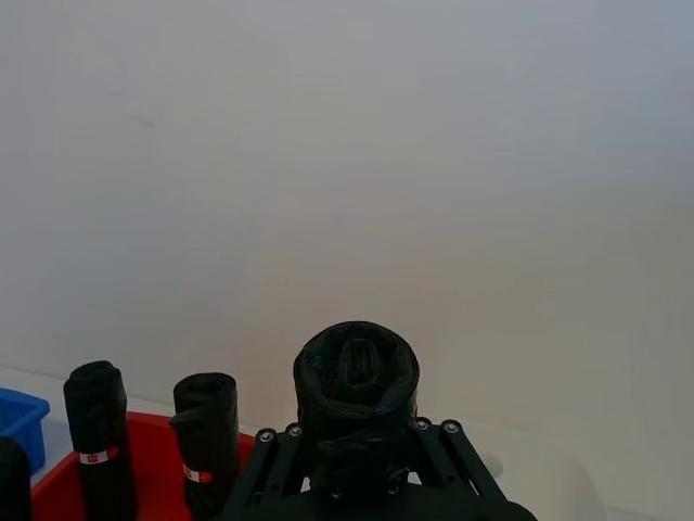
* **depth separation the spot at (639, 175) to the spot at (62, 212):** 146mm
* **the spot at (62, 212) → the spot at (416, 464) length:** 524mm
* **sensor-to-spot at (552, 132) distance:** 356mm
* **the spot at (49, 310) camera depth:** 550mm
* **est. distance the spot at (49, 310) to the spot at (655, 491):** 730mm
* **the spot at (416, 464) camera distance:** 131mm
